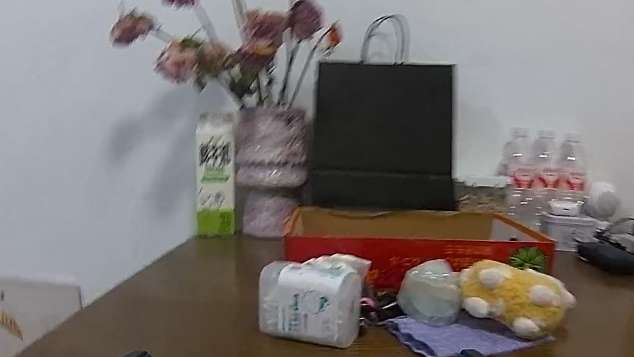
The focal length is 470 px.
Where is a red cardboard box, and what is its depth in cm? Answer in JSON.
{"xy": [416, 249], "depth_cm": 51.5}
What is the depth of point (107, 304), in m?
0.50
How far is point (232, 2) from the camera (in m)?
0.88
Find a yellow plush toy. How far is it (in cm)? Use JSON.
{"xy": [516, 298], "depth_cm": 39.3}
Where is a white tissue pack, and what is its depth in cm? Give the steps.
Pixel: (309, 312)
Endpoints: (258, 297), (360, 304)
Size in the image = sqrt((360 - 258)**2 + (304 - 297)**2) = 102 px
Physical size ~ 8.9 cm
Distance from the camera = focal length * physical size / size in the image = 470 * 8.9 / 102 = 41.0 cm
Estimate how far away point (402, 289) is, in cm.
44.6
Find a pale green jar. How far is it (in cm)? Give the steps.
Pixel: (427, 298)
Endpoints: (429, 261), (429, 324)
Size in the image = 324 - 261 = 63 px
Physical size ~ 5.9 cm
Distance from the camera = focal length * physical size / size in the image = 470 * 5.9 / 63 = 44.0 cm
